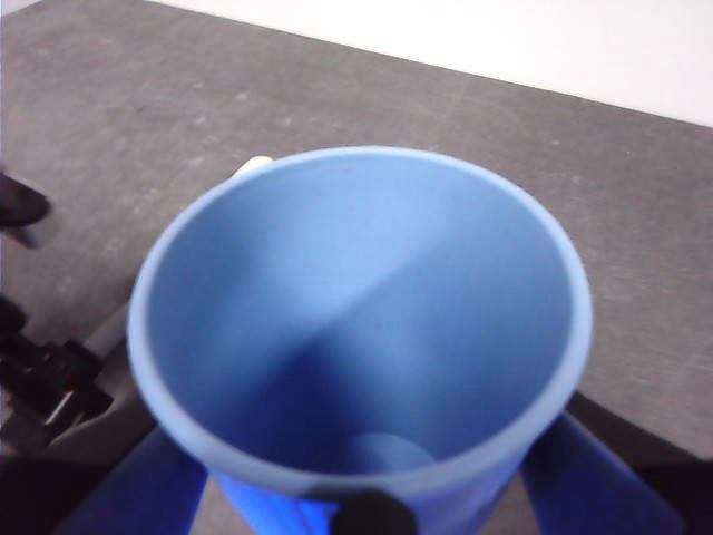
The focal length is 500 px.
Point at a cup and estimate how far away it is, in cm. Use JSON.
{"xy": [360, 318], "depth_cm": 13.5}
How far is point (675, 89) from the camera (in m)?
0.632
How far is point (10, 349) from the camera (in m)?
0.299
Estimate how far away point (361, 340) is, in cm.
13.9
